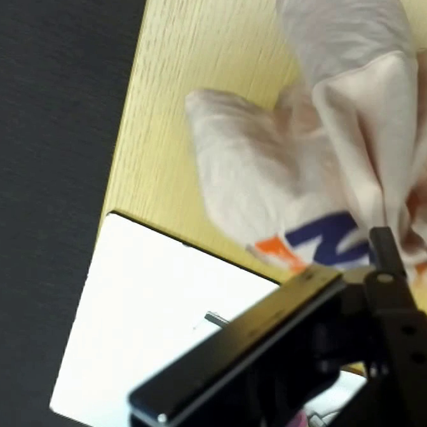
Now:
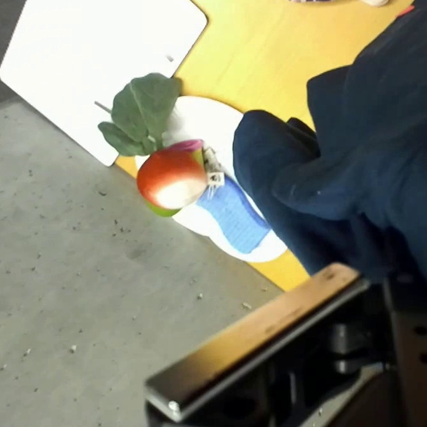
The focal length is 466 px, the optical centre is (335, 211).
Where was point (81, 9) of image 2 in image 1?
[136, 319]
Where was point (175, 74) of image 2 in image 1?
hidden
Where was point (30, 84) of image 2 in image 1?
[87, 407]
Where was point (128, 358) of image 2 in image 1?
out of view
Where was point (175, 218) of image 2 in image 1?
out of view
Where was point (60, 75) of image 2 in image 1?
[121, 390]
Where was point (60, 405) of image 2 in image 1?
out of view
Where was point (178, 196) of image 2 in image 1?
out of view
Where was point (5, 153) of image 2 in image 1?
out of view
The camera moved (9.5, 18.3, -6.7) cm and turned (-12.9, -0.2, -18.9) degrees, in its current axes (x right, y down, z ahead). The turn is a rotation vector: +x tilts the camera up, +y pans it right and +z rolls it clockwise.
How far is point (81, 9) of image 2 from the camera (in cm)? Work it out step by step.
Same point in image 1: (136, 319)
Lens distortion: small
Corrected for the turn = (136, 319) rotated by (12.9, 0.2, 18.9) degrees = (133, 145)
Shift in y = 145 - 9 = 136 px
Pixels from centre = 145 - 211 = -66 px
Depth = (focal length * move down - pixels from centre * move ahead) / shift = (466 * 18.3 - (-66) * (-6.7)) / 136 = (8527.8 - 442.2) / 136 = 8085.6 / 136 = 59.5 cm
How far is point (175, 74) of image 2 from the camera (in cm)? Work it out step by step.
Same point in image 1: hidden, so can't triangulate
Depth by eye ≈ 61.9 cm
